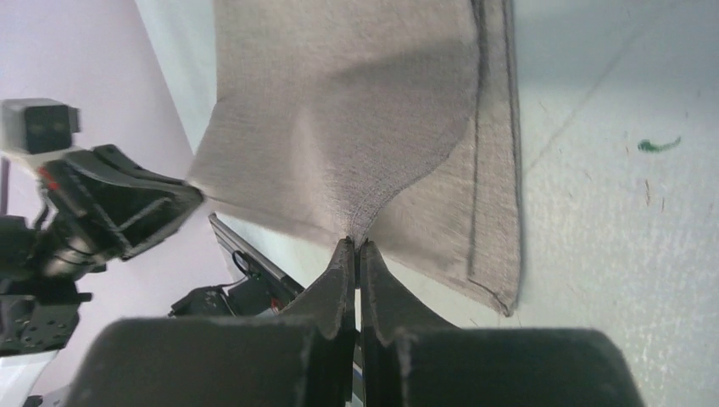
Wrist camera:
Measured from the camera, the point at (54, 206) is 30.7 cm away.
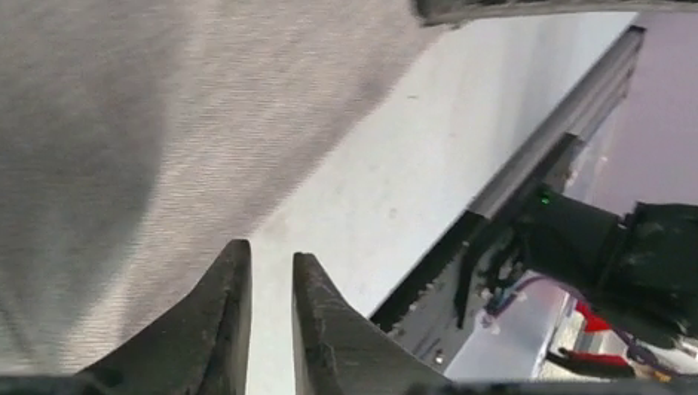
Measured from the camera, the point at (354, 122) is 23.8 cm away.
